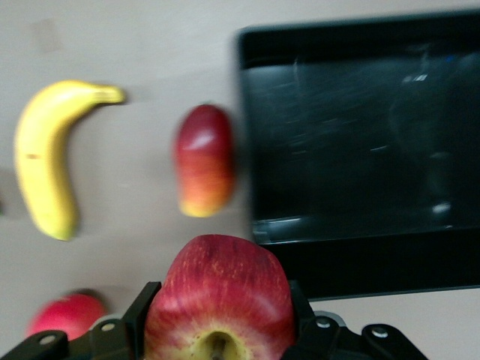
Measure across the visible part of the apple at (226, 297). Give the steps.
True size ≈ 6.0 cm
Opposite edges: (154, 297), (290, 297)
Size in pixels = 290 - 154 = 136 px
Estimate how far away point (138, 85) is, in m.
0.315
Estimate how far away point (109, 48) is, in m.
0.304
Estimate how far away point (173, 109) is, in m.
0.323
